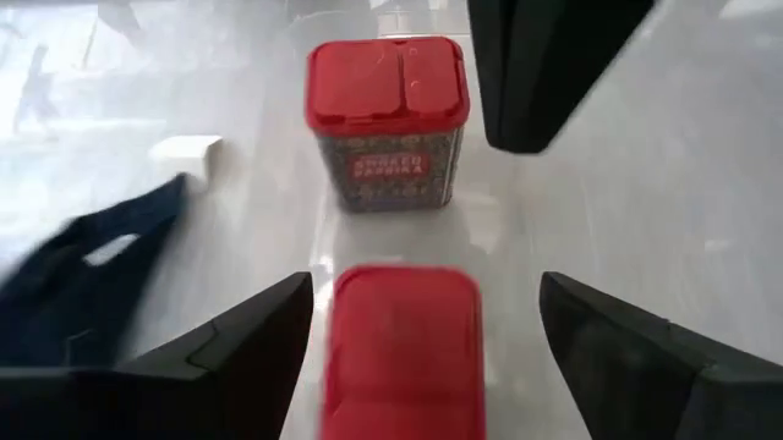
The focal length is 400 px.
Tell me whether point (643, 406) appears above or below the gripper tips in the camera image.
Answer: Below
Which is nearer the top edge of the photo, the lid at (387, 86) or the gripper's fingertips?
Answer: The lid at (387, 86)
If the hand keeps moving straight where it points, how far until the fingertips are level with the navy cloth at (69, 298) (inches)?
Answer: 3 inches
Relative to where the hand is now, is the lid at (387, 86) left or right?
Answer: Left
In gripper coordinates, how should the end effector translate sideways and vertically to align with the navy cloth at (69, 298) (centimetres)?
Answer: Left 17 centimetres, down 4 centimetres
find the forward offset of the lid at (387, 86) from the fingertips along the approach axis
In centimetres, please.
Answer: 7 centimetres
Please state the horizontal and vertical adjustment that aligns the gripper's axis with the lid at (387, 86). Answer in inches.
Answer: Left 1 inch, up 2 inches
